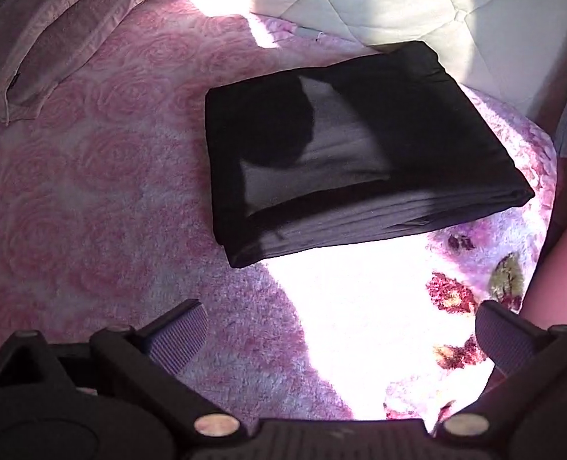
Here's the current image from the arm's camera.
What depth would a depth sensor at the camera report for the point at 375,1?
0.541 m

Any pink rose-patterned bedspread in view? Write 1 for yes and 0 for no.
1

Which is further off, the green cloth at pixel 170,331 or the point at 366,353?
no green cloth in this image

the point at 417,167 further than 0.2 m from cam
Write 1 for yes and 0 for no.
1

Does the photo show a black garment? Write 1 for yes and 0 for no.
1

